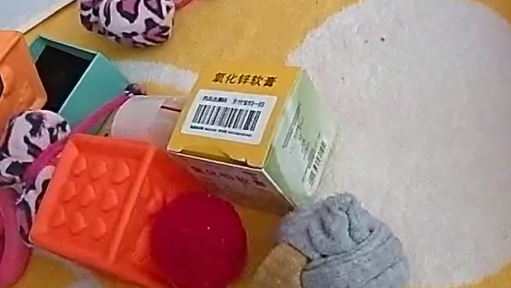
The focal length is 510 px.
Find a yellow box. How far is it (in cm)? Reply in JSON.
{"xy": [254, 135], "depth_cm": 17.8}
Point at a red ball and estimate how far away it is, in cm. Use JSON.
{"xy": [198, 239], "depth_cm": 19.1}
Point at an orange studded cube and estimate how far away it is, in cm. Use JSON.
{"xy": [107, 190], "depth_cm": 19.4}
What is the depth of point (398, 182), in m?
0.211
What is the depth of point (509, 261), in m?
0.182
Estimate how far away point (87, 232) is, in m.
0.191
